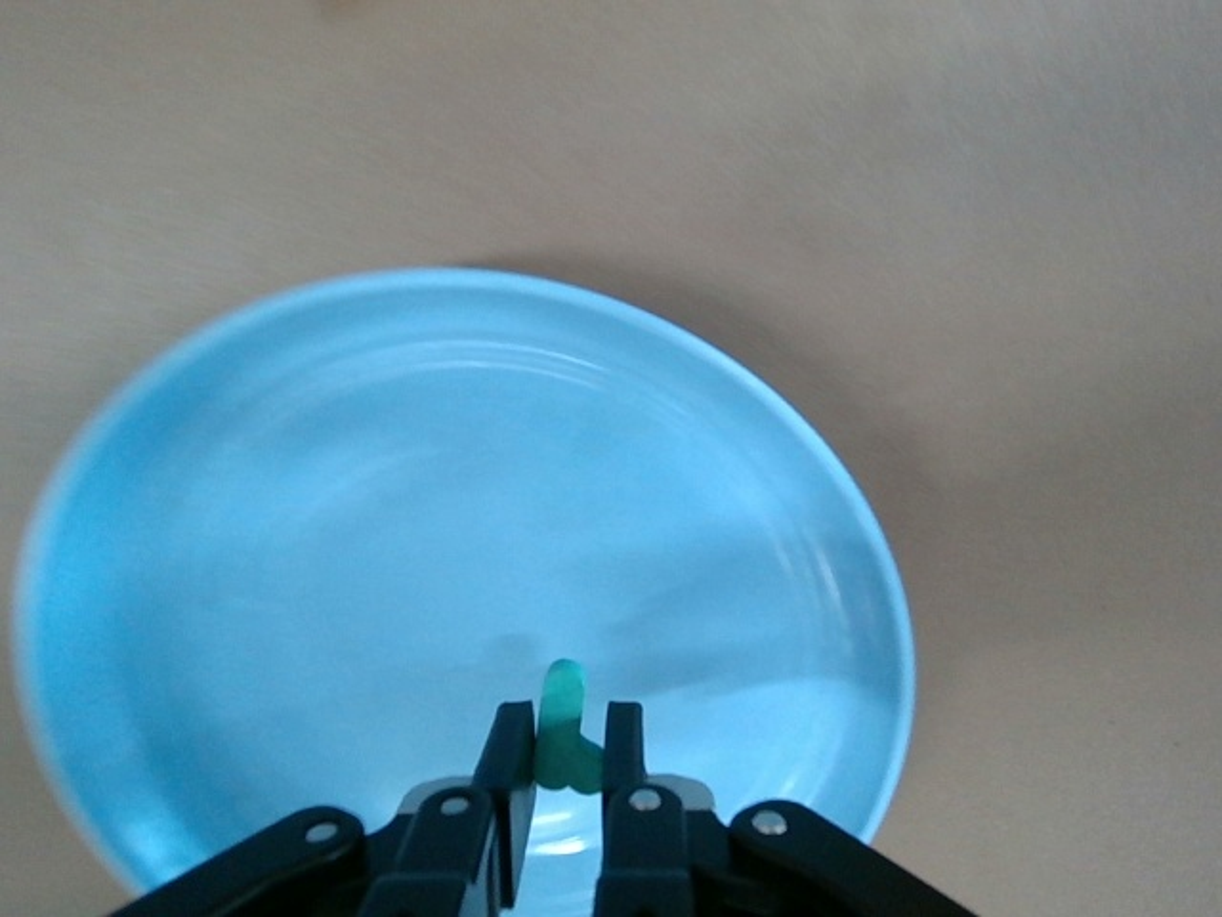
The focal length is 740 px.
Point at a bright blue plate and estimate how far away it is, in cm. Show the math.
Pixel: (287, 574)
Edges: (17, 599), (883, 538)
Apparent span = √((883 − 17)² + (599 − 538)²) = 868 px
Actual span ≈ 18.2 cm
Distance from the camera = focal length × actual span ÷ apparent span = 740 × 18.2 ÷ 868 = 15.5 cm
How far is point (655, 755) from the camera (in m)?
0.19
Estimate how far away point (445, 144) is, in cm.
15.0
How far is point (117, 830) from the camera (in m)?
0.17
